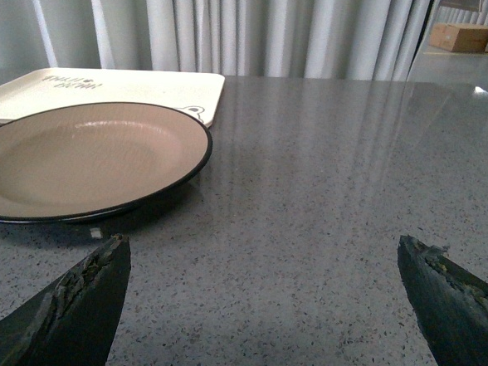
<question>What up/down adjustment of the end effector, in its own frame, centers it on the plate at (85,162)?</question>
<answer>Move 89 mm down.</answer>
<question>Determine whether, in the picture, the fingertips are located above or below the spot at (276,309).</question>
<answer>The fingertips appear above the spot at (276,309) in the picture.</answer>
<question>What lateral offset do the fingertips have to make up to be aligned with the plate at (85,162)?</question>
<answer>About 155 mm to the left, I think.</answer>
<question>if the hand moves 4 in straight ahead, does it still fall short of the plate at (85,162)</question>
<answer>Yes</answer>
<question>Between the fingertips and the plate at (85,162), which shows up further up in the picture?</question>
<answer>In the picture, the plate at (85,162) appears further up.</answer>
